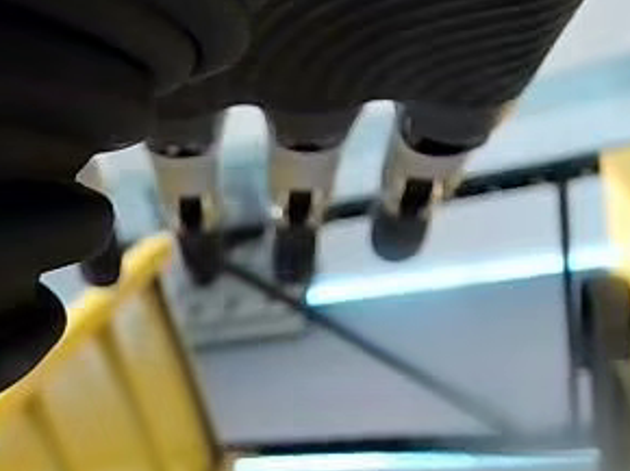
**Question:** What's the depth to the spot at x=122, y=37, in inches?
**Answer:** 2.3

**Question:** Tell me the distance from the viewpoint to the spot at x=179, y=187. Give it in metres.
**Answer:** 0.146

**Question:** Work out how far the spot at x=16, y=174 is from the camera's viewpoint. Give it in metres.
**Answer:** 0.056

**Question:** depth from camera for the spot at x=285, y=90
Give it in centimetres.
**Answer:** 10.3

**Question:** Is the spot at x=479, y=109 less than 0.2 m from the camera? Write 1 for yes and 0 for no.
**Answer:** 1

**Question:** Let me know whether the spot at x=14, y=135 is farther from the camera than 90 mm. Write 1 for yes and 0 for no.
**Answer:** 0

